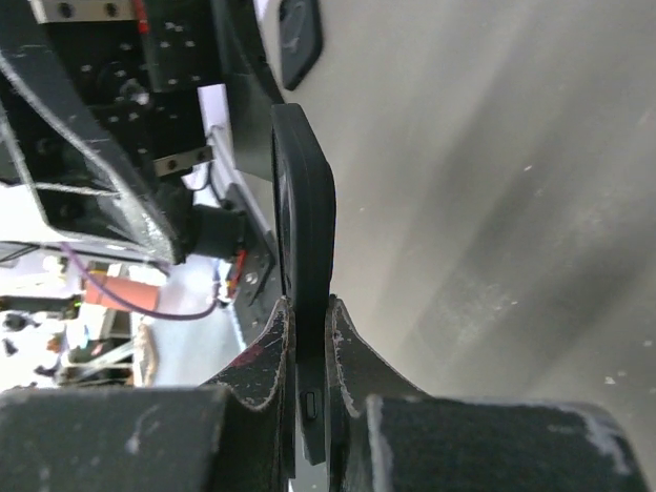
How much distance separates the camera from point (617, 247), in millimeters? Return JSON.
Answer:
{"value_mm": 180}
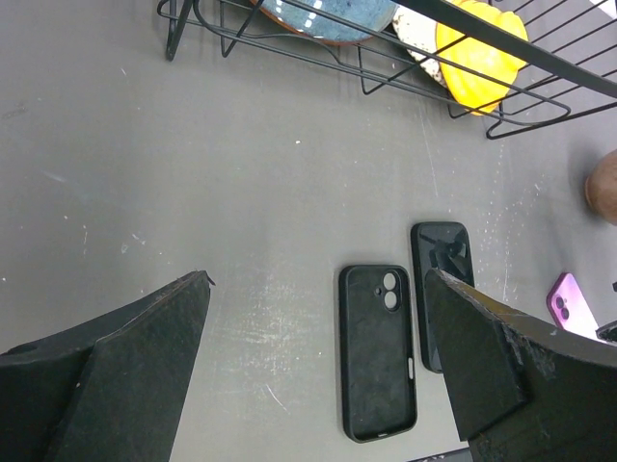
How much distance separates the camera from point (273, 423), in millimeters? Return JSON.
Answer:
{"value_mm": 291}
